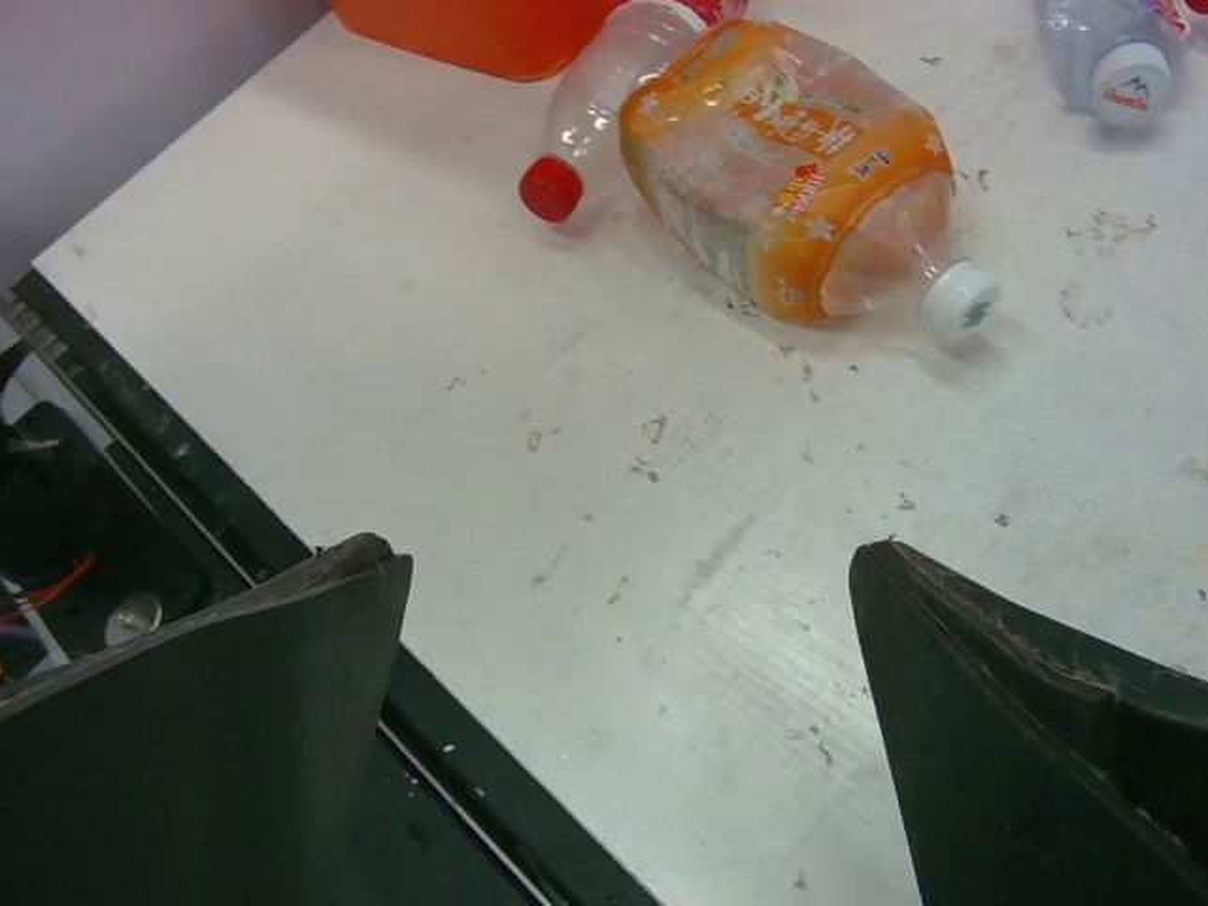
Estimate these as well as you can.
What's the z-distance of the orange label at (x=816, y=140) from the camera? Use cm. 35.1 cm
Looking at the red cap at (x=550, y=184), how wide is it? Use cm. 3.2 cm
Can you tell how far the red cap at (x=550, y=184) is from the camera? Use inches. 16.7 in
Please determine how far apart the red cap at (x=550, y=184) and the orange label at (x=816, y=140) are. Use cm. 14.2 cm
